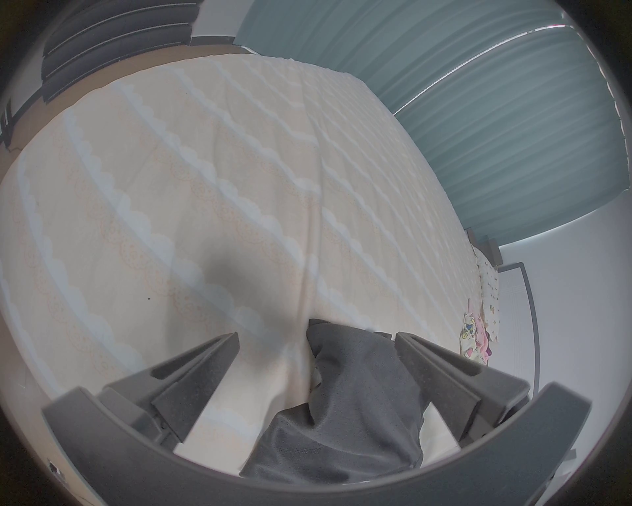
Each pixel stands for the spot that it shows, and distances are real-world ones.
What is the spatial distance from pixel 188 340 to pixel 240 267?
0.068 metres

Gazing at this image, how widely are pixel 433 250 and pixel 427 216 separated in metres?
0.115

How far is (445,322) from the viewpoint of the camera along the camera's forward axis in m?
0.367

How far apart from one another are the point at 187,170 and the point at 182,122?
0.070 meters

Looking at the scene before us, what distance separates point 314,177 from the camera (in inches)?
8.17

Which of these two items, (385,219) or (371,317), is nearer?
(371,317)

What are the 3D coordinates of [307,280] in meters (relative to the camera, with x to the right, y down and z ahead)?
(-0.007, 0.027, 0.163)

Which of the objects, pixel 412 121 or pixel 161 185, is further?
pixel 412 121

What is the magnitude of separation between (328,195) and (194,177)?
0.509 feet

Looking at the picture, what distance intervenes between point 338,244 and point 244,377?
16.4cm

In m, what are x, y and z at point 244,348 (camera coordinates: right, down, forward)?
(-0.053, 0.072, 0.115)

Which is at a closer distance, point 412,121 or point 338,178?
point 338,178

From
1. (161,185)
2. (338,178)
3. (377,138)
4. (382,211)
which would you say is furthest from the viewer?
(377,138)

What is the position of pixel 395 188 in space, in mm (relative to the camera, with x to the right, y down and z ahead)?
(188, -148, 361)

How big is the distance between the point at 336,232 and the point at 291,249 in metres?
0.068

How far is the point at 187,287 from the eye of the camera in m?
0.104

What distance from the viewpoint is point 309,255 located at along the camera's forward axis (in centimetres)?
17.1

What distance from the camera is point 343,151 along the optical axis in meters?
0.276

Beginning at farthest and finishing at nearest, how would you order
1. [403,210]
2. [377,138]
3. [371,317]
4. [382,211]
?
1. [377,138]
2. [403,210]
3. [382,211]
4. [371,317]

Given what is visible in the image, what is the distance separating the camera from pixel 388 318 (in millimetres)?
225

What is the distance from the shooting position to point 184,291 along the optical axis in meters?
0.102

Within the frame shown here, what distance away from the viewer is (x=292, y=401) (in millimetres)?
120

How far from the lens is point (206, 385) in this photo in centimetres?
5.6
